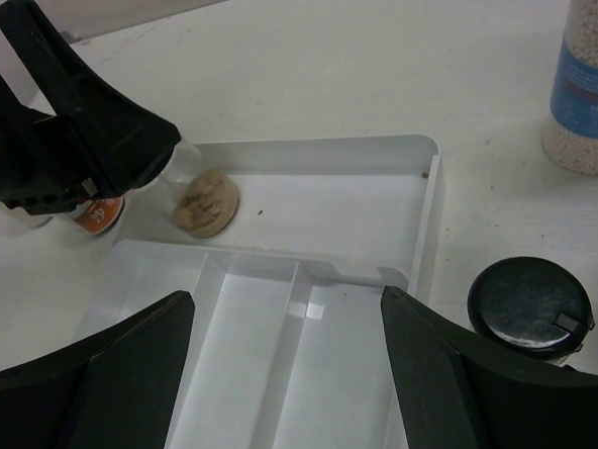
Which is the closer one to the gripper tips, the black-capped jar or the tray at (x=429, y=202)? The black-capped jar
